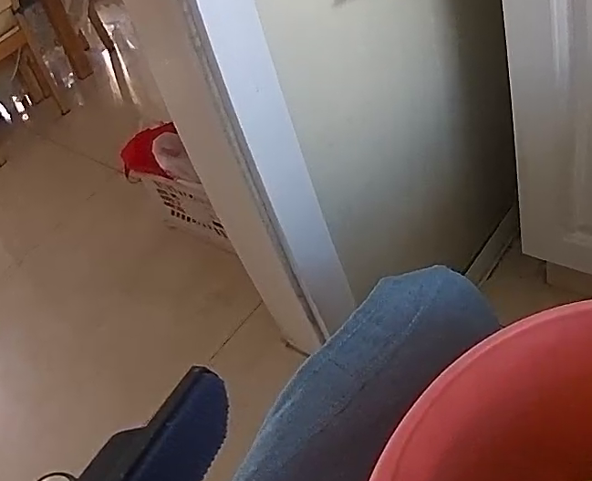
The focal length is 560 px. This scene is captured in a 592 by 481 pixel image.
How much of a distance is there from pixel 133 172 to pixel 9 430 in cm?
64.0

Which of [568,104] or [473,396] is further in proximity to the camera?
[568,104]

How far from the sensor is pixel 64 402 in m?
1.062

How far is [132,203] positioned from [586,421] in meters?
1.386

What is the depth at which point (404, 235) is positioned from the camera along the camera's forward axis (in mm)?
711

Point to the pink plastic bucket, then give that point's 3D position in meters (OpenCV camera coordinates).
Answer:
(455, 438), at (0.074, 0.099, 0.255)

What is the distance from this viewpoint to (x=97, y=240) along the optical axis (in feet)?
4.708

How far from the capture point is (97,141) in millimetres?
1891

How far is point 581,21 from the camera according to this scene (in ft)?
1.584

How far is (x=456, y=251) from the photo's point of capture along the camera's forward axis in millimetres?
822

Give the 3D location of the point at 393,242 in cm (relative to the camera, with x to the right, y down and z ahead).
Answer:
(12.3, 0.2, 69.8)

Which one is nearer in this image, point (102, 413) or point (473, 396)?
point (473, 396)

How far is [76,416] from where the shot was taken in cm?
102.3

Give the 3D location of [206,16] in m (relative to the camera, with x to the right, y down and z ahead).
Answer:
(-0.070, -0.155, 0.374)

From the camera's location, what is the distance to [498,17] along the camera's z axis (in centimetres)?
68.9

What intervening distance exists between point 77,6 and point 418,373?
8.570 feet

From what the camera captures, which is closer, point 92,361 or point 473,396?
point 473,396

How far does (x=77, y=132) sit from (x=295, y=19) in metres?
1.788
